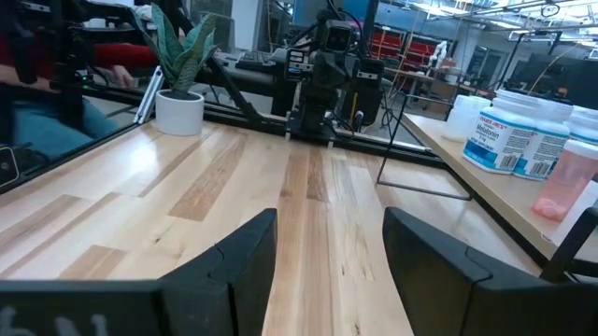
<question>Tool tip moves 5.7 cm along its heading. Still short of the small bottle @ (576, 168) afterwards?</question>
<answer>Yes</answer>
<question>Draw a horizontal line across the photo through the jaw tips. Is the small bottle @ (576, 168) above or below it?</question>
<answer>Above</answer>
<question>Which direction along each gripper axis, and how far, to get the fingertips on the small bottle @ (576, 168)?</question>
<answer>Right by 0.205 m, down by 0.026 m, forward by 0.128 m</answer>
